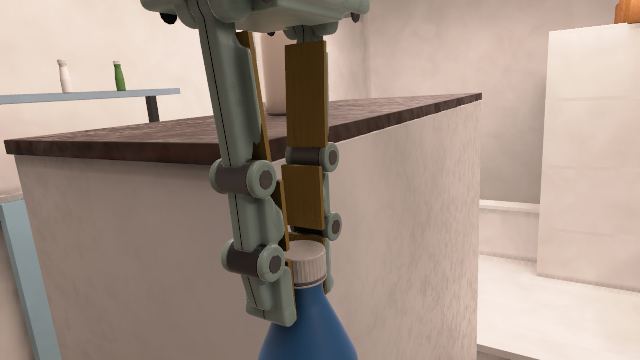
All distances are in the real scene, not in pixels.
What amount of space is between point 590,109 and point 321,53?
3.199 metres

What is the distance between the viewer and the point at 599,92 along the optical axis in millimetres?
2771

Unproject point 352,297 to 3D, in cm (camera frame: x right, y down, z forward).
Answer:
(5.0, 18.0, 62.0)

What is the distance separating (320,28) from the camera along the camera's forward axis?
0.863 feet

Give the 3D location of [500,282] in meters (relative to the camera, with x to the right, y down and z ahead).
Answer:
(1.420, 0.806, 3.187)

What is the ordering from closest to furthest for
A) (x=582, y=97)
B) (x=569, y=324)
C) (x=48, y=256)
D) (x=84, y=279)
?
(x=84, y=279) < (x=48, y=256) < (x=569, y=324) < (x=582, y=97)

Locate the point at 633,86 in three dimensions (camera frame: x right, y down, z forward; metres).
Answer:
(2.066, -0.616, 2.670)

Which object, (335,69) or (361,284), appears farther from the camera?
(335,69)

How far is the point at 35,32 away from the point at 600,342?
3552mm

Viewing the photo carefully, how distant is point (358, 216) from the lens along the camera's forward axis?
622 mm

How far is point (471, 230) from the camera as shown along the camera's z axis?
1.387 m

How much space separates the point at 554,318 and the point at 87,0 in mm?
3441

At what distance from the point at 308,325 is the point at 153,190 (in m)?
0.339

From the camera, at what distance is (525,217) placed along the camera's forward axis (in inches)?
135.65

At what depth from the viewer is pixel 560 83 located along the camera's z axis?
287.7 cm

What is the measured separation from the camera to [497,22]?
4.358 metres

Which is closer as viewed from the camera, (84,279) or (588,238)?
(84,279)

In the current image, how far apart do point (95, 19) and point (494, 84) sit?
3.905m

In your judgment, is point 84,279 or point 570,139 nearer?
point 84,279

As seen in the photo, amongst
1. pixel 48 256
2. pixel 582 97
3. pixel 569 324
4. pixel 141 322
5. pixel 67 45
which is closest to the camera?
pixel 141 322

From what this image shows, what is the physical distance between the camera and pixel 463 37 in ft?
14.978

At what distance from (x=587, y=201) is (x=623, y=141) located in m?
0.475

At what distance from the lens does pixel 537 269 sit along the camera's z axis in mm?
3232
